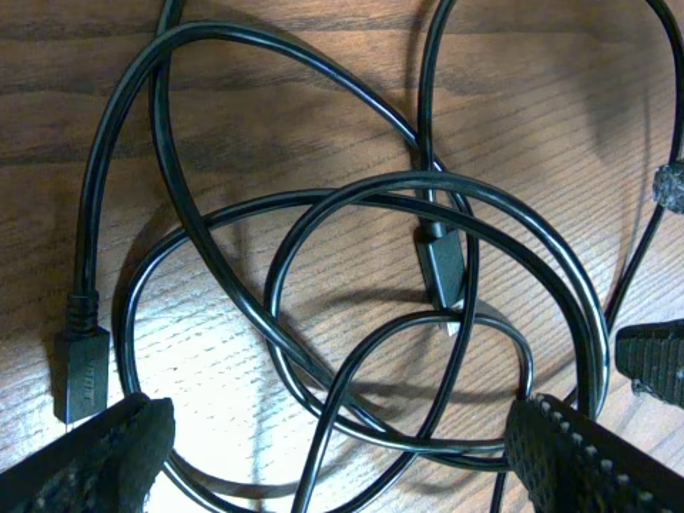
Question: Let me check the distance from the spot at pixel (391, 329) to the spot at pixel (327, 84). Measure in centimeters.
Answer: The estimated distance from the spot at pixel (327, 84) to the spot at pixel (391, 329) is 8.1 cm.

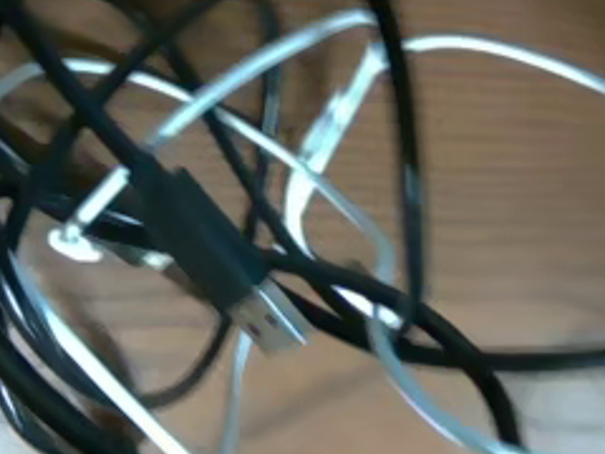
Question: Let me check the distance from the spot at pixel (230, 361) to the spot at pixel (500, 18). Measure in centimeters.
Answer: The estimated distance from the spot at pixel (500, 18) to the spot at pixel (230, 361) is 13.9 cm.

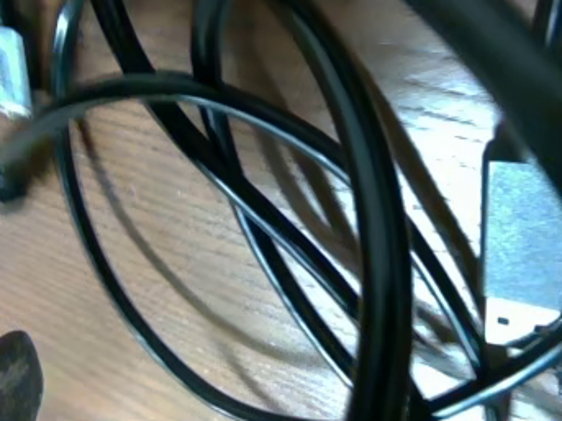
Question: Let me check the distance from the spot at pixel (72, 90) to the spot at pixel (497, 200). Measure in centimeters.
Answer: The estimated distance from the spot at pixel (497, 200) to the spot at pixel (72, 90) is 8.5 cm.

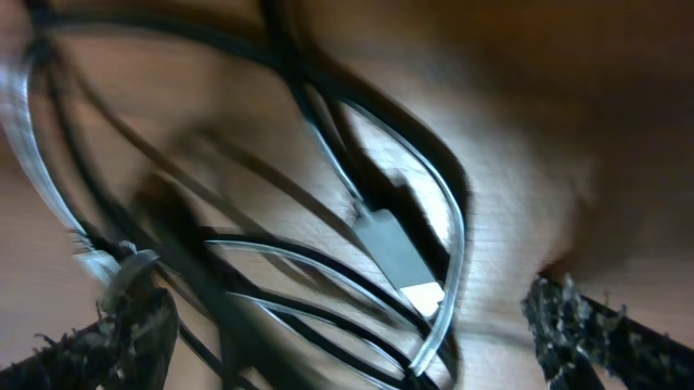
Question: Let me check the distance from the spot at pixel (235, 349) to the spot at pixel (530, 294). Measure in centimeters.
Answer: The estimated distance from the spot at pixel (530, 294) to the spot at pixel (235, 349) is 11.9 cm.

